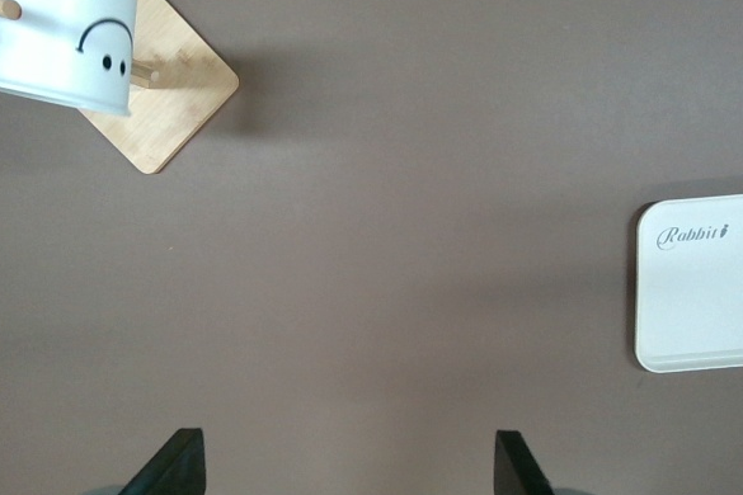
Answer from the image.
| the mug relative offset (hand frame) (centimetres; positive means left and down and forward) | 18.2, -18.1, 14.8 |
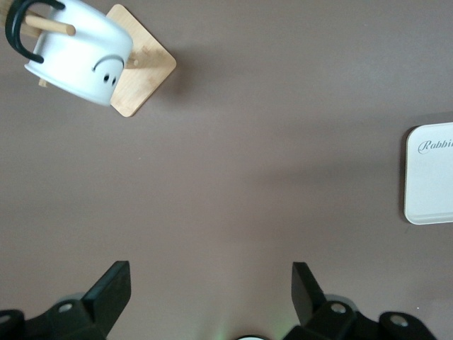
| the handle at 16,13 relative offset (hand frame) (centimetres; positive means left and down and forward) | 18.4, -20.0, 10.4 |
